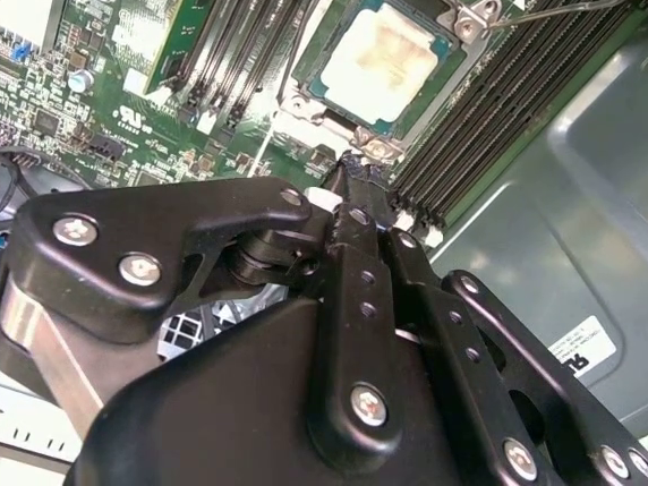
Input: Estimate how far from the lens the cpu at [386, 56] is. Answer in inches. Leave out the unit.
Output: 8
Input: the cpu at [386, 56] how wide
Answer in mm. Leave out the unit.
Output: 43
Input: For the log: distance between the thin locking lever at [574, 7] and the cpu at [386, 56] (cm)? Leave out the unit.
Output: 8
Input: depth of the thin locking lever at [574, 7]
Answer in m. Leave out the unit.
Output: 0.19
